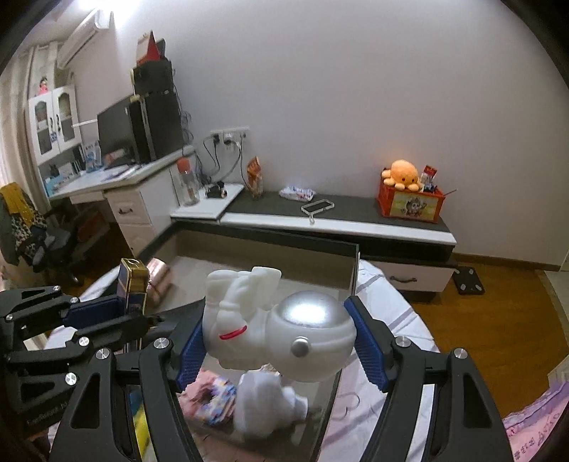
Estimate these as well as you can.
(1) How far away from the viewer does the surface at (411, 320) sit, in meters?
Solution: around 0.214 m
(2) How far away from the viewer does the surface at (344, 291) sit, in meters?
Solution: around 0.258 m
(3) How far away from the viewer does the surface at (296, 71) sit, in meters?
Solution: around 0.837 m
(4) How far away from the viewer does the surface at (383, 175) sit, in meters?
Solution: around 0.942 m
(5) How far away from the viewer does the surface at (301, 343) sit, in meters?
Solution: around 0.074 m
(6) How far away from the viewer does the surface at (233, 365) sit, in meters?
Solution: around 0.090 m
